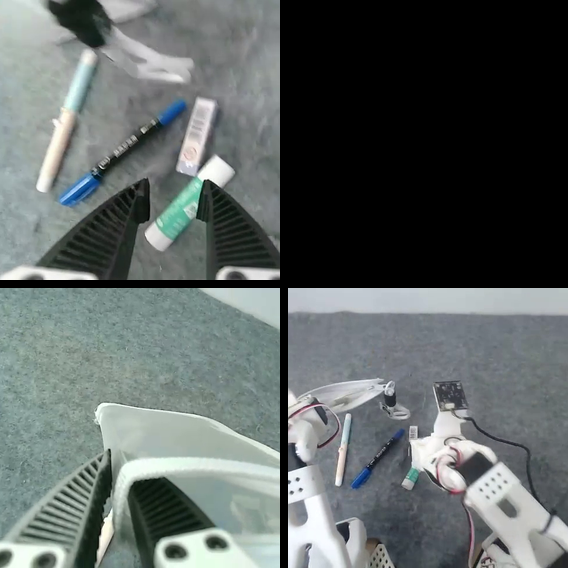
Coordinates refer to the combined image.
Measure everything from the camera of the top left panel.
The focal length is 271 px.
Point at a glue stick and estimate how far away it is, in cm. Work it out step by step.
Location: (181, 213)
Edges: (151, 245), (226, 162)
Span in pixels = sqrt((226 - 151)^2 + (245 - 162)^2) = 112 px
Real span: about 8.9 cm
Distance from the camera = focal length * real span / span in pixels = 271 * 8.9 / 112 = 21.5 cm
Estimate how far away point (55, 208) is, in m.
0.257
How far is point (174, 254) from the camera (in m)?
0.215
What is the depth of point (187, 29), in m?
0.255
